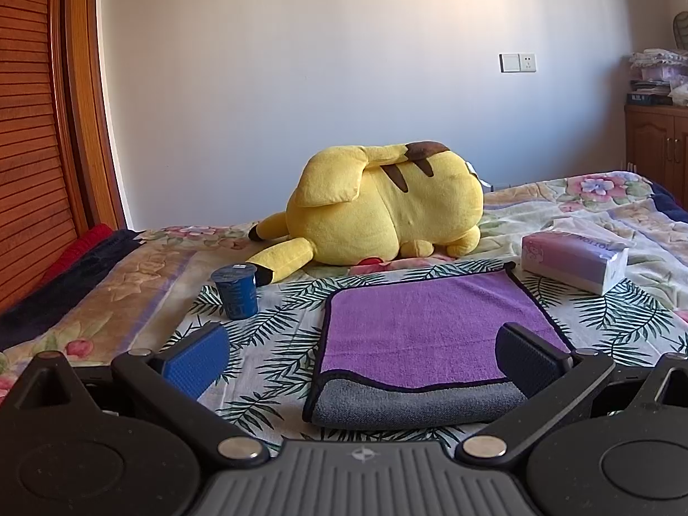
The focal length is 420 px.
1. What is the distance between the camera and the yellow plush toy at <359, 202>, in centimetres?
74.8
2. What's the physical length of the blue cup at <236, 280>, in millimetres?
80
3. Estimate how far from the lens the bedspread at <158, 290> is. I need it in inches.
26.3
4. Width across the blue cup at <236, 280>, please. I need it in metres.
0.053
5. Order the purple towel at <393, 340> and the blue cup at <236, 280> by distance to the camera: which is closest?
purple towel
